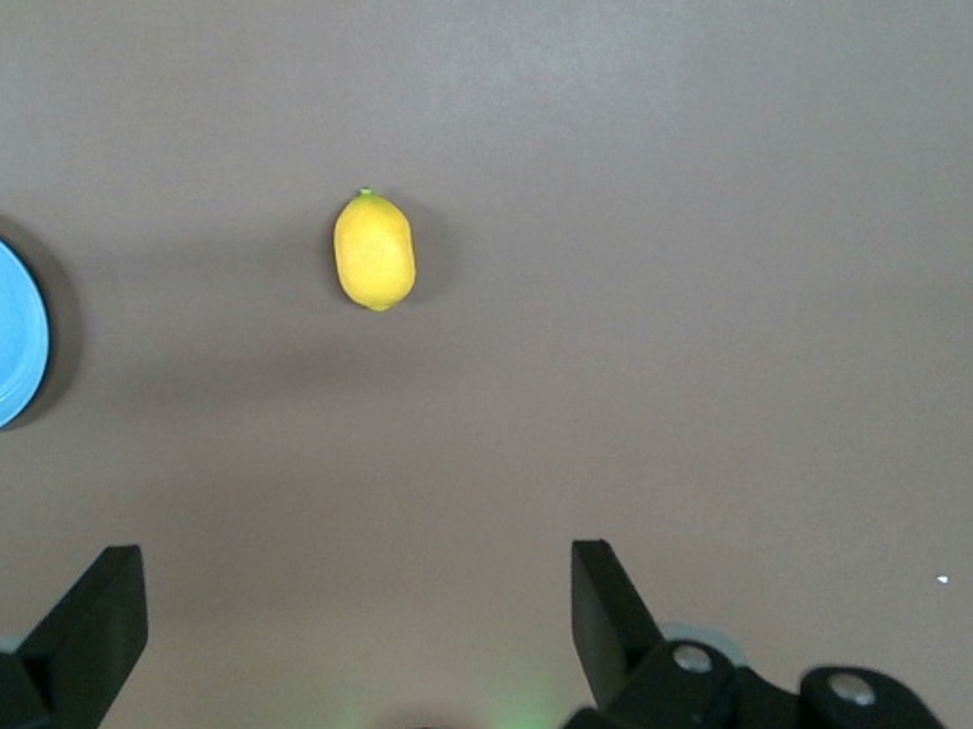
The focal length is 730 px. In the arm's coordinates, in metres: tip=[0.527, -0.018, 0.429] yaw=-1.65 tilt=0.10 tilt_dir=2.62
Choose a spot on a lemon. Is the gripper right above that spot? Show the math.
Lemon: pixel (374, 253)
Spot straight below the gripper: (409, 261)
Gap right in the picture ≈ -0.026 m
Gap up in the picture ≈ 0.007 m
Picture right, in the arm's axes = (cos(yaw), sin(yaw)) = (cos(-1.65), sin(-1.65)) = (-0.079, -0.997)
Picture up, in the arm's axes = (-sin(yaw), cos(yaw)) = (0.997, -0.079)
Move = gap right · picture right + gap up · picture up = -0.026 · (-0.079, -0.997) + 0.007 · (0.997, -0.079) = (0.009, 0.025) m
New position = tip + move = (0.527, -0.018) + (0.009, 0.025) = (0.536, 0.007) m
Distance to move = √(0.009² + 0.025²) = 0.027 m
Lined up (within 0.02 m)? 0.027 ≥ 0.02, so no
